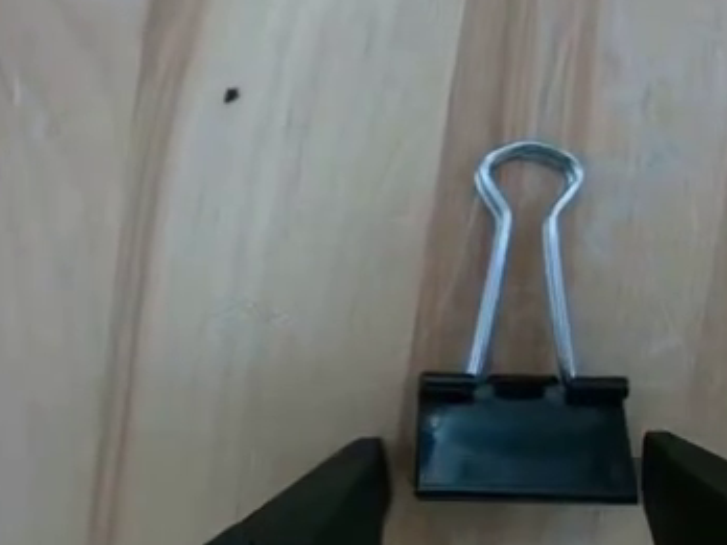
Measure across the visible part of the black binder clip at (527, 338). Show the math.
Physical span ≈ 5.2 cm
Opposite edges: (527, 143), (527, 500)
Span in the image = 500 − 143 = 357 px
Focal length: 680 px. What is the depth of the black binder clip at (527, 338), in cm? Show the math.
Distance = focal length × physical span ÷ span in the image = 680 × 5.2 ÷ 357 = 9.9 cm
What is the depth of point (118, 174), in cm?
9.6
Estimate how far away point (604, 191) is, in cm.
9.9
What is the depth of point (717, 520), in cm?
8.1
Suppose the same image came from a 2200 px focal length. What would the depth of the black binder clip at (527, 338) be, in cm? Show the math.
Distance = focal length × physical span ÷ span in the image = 2200 × 5.2 ÷ 357 = 32.0 cm
